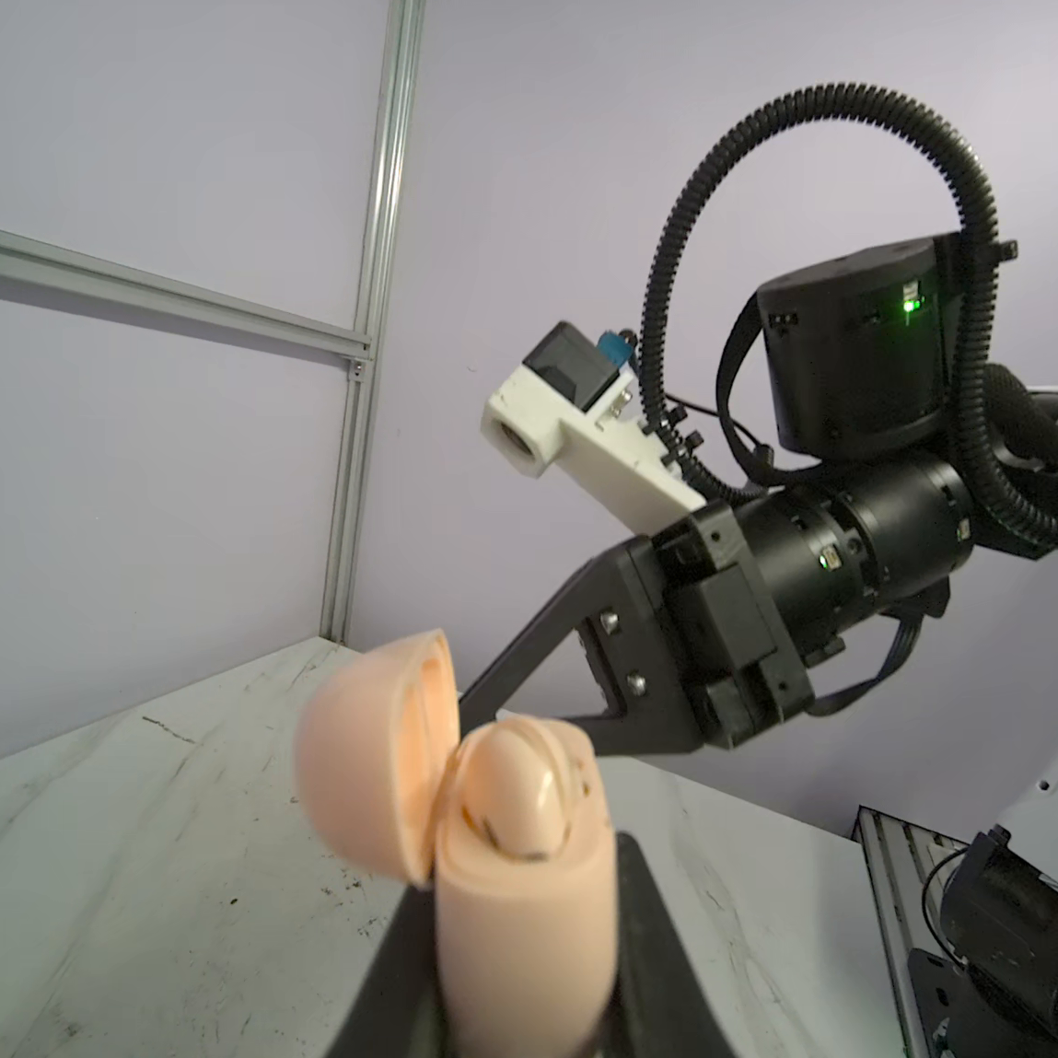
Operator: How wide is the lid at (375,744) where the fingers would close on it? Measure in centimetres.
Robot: 1.9 centimetres.
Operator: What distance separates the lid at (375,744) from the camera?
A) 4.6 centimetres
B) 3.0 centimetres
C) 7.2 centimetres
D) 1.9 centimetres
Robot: C
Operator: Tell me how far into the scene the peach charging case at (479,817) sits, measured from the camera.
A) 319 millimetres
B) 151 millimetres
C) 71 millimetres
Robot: C
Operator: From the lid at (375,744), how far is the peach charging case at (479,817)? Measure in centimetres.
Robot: 1.4 centimetres.
